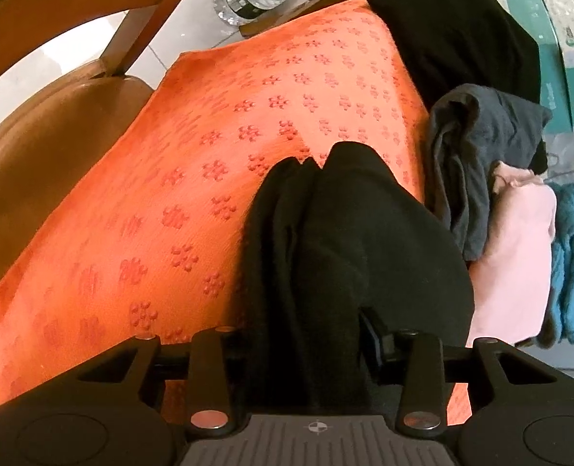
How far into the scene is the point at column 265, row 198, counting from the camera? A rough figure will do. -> 147 millimeters.
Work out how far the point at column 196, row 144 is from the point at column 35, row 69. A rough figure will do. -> 870 millimeters.
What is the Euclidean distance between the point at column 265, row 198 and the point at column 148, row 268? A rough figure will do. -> 55 millimeters.
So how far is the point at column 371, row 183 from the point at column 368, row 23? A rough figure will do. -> 188 millimeters.
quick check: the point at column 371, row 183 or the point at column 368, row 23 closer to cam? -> The point at column 371, row 183.
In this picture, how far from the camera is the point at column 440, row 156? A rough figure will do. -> 282 millimeters.
